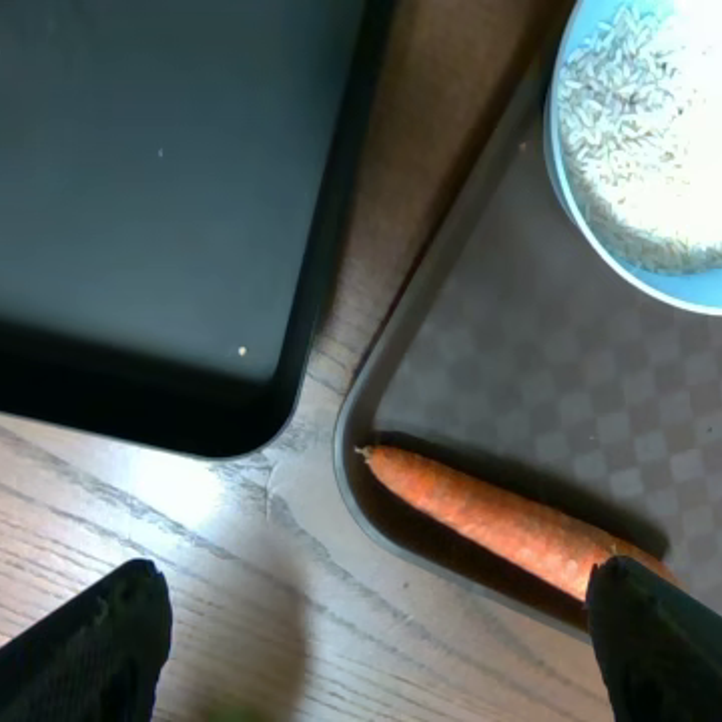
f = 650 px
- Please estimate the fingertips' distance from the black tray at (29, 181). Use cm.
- Approx. 19.4 cm.
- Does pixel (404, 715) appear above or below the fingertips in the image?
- Below.
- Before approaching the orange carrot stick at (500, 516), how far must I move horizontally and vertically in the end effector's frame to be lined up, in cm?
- Right: 4.6 cm, then down: 8.2 cm.
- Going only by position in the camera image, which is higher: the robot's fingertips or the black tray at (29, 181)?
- The black tray at (29, 181).
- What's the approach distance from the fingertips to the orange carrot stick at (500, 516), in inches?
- Approx. 4.6 in.
